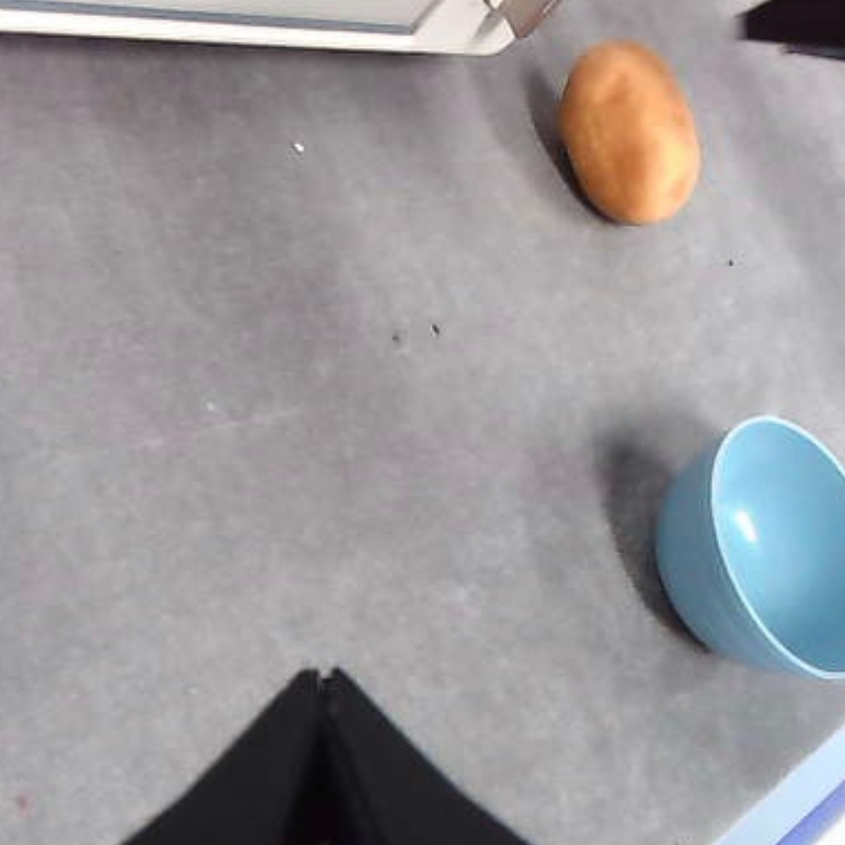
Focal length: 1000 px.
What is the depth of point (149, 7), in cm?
37.1
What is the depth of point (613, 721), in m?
0.432
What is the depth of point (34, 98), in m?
0.374
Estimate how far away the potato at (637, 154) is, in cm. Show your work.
Real size ≈ 9.3 cm
Edges: (595, 48), (664, 219)
Size in pixels = √((664 - 595)² + (219 - 48)²) = 184 px
Depth = focal length · real size / size in pixels = 1000 · 9.3 / 184 = 50.5 cm
